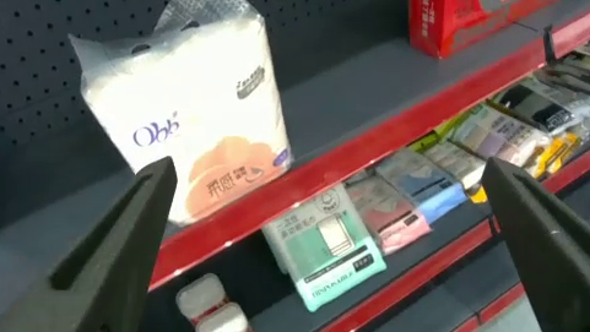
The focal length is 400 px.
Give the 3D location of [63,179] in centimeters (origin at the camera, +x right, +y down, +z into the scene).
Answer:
(-29.4, 1.8, 50.3)

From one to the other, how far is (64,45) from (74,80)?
4.8cm

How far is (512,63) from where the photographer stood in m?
0.52

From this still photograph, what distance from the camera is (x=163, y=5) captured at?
578 millimetres

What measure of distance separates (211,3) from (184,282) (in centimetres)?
62.8

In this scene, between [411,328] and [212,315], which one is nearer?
[212,315]

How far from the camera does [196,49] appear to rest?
321 millimetres

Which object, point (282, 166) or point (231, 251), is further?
point (231, 251)

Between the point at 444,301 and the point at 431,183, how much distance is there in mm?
448

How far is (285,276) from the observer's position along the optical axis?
81.2 centimetres

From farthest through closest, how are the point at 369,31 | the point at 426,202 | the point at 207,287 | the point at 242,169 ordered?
the point at 426,202
the point at 207,287
the point at 369,31
the point at 242,169

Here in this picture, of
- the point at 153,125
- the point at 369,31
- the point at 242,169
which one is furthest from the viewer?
the point at 369,31

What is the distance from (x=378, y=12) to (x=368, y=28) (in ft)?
0.19

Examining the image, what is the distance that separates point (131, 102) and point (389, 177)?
684 millimetres

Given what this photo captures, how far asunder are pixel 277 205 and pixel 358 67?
0.23 m

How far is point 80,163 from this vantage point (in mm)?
520

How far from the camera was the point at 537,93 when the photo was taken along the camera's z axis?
93.7 centimetres

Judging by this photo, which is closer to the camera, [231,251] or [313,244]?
[313,244]

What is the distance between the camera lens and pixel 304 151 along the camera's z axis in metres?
0.44

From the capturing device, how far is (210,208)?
1.337ft

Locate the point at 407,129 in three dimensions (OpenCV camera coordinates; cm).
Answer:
(13.6, -4.4, 48.4)

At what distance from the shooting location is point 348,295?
0.75m

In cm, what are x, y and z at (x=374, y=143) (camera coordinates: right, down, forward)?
(9.3, -2.5, 46.9)
